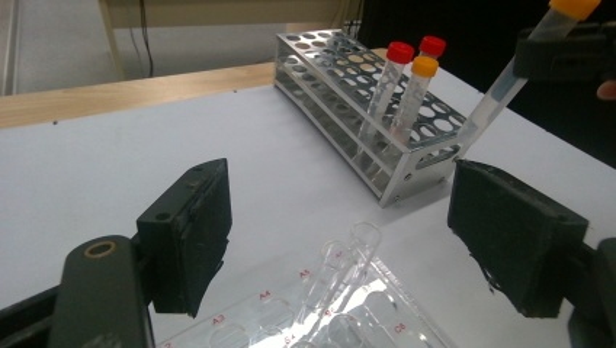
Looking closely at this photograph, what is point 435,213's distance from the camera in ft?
1.030

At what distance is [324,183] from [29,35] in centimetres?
242.5

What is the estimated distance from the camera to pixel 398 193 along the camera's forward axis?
1.003ft

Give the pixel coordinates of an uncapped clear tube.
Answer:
(361, 253)

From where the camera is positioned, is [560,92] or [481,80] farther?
[481,80]

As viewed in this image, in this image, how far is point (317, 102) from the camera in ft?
1.174

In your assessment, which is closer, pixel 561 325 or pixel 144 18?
pixel 561 325

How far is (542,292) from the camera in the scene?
0.069m

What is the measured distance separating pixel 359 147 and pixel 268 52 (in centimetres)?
209.5

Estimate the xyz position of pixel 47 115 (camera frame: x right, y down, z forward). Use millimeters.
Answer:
(-299, -68, 359)

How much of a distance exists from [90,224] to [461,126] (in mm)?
322

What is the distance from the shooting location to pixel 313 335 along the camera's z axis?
0.147m

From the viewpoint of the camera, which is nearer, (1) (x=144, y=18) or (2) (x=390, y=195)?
(2) (x=390, y=195)

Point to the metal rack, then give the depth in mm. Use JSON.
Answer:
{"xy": [361, 73], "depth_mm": 350}

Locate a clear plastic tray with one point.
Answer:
[291, 305]

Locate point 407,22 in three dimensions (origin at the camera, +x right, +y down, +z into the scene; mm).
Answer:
(422, -645, 1330)

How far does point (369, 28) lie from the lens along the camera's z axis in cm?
144.6

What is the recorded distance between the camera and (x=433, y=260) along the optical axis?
274 mm

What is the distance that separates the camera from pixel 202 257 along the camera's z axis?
0.075 m

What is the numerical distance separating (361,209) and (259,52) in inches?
83.61
